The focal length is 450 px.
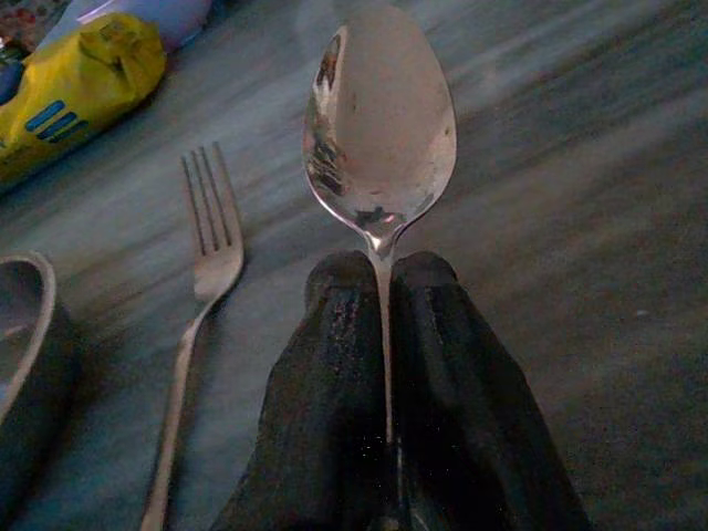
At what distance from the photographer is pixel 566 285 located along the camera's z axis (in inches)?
3.91

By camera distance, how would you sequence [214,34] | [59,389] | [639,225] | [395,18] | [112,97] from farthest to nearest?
1. [214,34]
2. [112,97]
3. [59,389]
4. [395,18]
5. [639,225]

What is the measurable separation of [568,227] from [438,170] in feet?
0.114

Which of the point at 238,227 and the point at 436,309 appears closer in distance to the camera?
the point at 436,309

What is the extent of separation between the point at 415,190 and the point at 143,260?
0.132 meters

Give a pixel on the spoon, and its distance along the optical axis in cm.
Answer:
[378,122], 11.7 cm

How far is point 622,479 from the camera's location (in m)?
0.074

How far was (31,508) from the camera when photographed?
0.131 metres

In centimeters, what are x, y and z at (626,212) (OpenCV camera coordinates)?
(6.3, -1.1, 10.4)

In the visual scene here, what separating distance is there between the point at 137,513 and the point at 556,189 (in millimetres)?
135

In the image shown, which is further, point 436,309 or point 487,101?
point 487,101

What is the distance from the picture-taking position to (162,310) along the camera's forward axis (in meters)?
0.163

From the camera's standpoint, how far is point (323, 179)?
0.384 feet

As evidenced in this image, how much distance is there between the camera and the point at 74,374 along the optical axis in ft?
0.527

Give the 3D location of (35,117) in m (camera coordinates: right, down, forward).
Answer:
(-0.218, -0.098, 0.306)

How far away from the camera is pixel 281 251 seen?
153 millimetres

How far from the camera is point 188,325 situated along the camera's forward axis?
15.0 cm

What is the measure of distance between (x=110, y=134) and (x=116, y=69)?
0.054m
